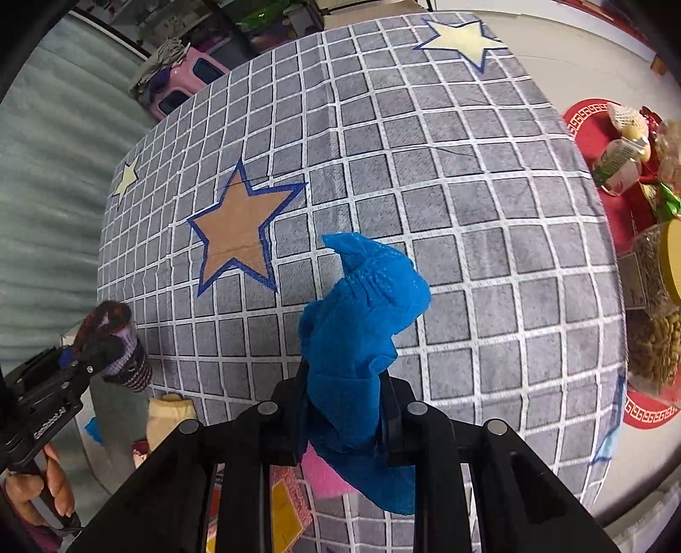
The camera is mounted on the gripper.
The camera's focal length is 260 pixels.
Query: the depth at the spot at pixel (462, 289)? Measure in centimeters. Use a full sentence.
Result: From where the picture was taken, the spot at pixel (462, 289) is about 17.8 centimeters away.
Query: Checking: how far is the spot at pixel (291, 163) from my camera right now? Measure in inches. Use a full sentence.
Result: Measured from the camera, the spot at pixel (291, 163) is 9.1 inches away.
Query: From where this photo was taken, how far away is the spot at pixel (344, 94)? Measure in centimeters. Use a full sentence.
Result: The depth of the spot at pixel (344, 94) is 22.3 centimeters.
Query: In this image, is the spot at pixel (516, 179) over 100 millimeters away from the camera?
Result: yes
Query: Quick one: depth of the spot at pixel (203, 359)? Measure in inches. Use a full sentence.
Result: Looking through the camera, the spot at pixel (203, 359) is about 9.7 inches away.
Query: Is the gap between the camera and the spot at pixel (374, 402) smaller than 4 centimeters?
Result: no
